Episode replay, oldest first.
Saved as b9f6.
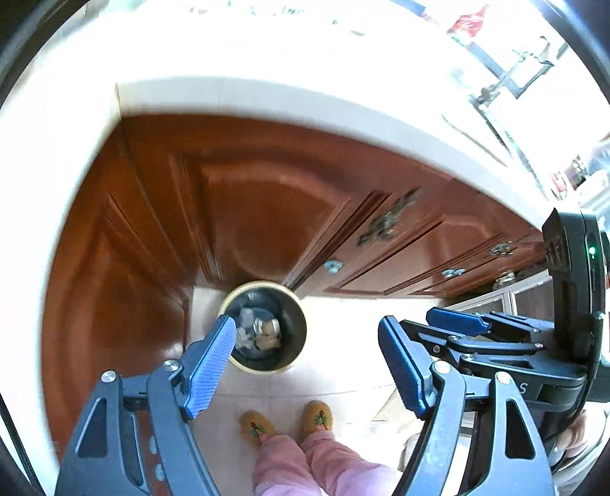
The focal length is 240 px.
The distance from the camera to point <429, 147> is seven inches.
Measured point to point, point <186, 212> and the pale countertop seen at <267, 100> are nine inches apart.
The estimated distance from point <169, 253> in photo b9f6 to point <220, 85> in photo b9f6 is fifteen inches.
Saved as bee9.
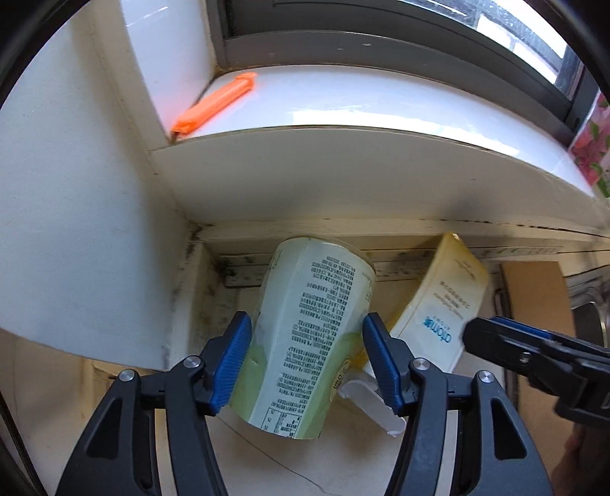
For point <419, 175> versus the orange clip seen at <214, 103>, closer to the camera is the orange clip seen at <214, 103>.
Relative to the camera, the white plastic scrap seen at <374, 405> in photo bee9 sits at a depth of four inches.
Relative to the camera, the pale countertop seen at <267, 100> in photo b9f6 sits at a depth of six inches.
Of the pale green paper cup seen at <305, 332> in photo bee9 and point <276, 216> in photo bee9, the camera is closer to the pale green paper cup seen at <305, 332> in photo bee9.
